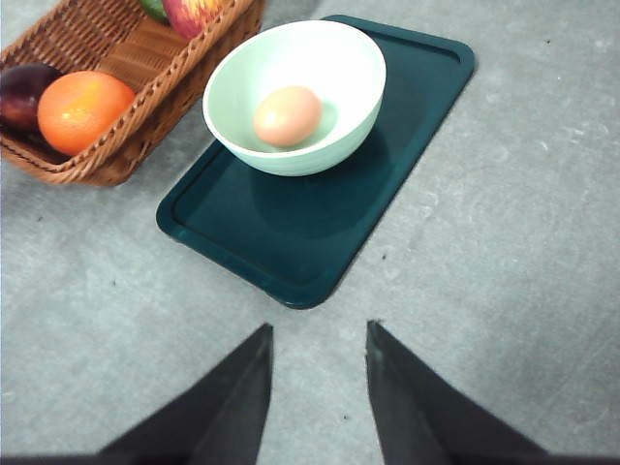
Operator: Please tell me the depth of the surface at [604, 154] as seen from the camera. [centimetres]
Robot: 30.8 cm
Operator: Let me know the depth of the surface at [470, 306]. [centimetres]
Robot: 27.6 cm
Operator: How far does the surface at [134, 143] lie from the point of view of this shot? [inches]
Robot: 14.4 in
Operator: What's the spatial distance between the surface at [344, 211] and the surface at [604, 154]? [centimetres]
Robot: 18.6 cm
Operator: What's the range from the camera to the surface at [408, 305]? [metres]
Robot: 0.283 m
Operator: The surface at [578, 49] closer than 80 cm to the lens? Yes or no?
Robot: yes
